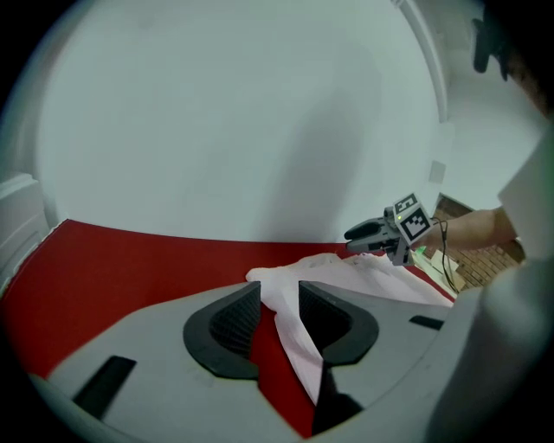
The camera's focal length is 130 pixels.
Need the camera-distance difference: point (327, 182) minus point (180, 206). Give it in mm.
Roughly 114 mm.

Which is nearest the camera out of point (297, 319) and point (310, 248)?
Pretty sure it's point (297, 319).

camera to point (217, 263) distance pls
Give it in mm.
Maybe 189 mm.

Compare the depth of point (187, 213) and point (280, 326); which is closer to the camera?
Looks like point (280, 326).

How far apart, point to point, are point (280, 326) and point (187, 213) (mm)?
Close to 214 mm.

Kindly provide the distance between point (217, 263) and point (180, 206). Give it in mm.
Estimated: 110 mm.

